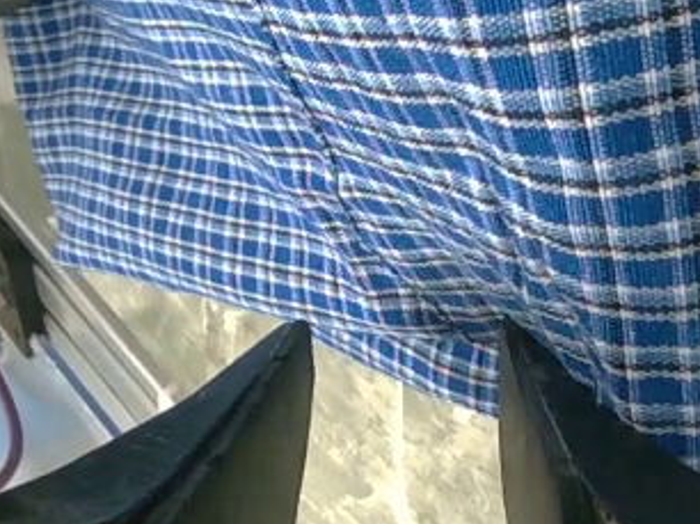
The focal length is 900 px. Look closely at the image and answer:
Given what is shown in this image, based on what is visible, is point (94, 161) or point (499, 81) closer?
point (499, 81)

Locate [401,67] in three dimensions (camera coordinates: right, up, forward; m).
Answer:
(0.007, 0.024, 0.112)

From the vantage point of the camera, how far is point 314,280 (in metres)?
0.178

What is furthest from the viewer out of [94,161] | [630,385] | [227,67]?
[94,161]

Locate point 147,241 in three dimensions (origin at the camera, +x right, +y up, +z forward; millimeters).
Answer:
(-46, 5, 212)

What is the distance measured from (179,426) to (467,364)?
6.7cm

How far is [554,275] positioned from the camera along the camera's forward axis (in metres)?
0.108

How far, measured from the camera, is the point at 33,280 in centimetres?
40.5

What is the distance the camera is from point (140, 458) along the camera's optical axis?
0.091 meters

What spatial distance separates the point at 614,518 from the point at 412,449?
135 mm

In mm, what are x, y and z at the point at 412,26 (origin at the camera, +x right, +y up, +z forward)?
(7, 28, 104)

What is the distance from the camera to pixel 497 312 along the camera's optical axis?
142 millimetres

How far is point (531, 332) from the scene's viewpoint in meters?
0.133

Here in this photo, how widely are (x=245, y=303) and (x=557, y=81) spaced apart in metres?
0.115

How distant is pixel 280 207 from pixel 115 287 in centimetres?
15.7

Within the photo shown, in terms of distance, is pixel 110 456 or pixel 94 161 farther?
pixel 94 161

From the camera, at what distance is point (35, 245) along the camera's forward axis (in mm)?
384

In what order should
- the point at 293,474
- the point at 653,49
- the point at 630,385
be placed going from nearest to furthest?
the point at 653,49, the point at 630,385, the point at 293,474

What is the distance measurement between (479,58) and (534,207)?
0.061 feet

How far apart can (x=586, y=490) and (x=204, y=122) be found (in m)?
0.134

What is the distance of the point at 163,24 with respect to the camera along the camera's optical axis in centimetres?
16.8

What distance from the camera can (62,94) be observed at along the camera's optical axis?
0.229 meters

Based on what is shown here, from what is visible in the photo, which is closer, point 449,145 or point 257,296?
point 449,145
